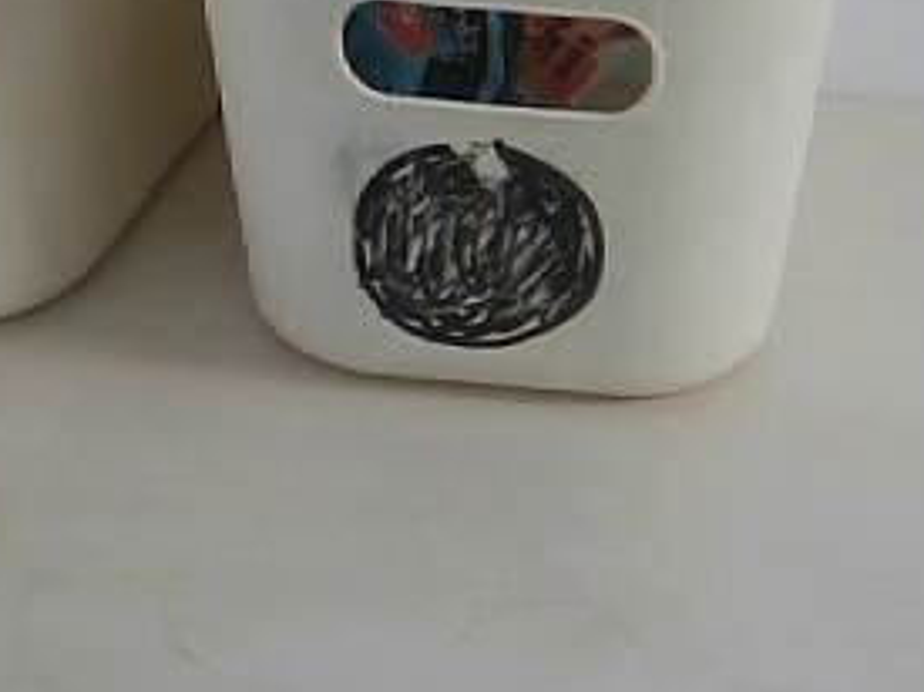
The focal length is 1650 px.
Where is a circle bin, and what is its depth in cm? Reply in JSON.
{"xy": [670, 193], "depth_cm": 42.9}
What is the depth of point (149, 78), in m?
0.52
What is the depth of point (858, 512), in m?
0.44
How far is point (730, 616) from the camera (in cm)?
40.4
